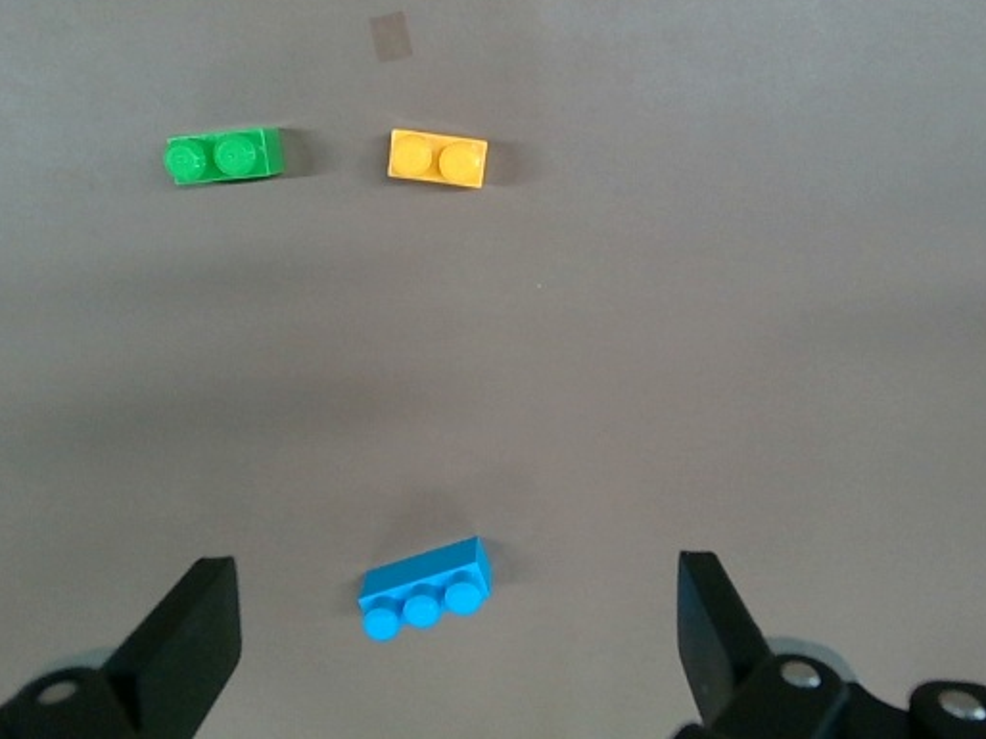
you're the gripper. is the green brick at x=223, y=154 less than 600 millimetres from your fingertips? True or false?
True.
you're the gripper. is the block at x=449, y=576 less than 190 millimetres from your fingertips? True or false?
False.
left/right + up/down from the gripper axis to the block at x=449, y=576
Left: 34 millimetres, down: 186 millimetres.
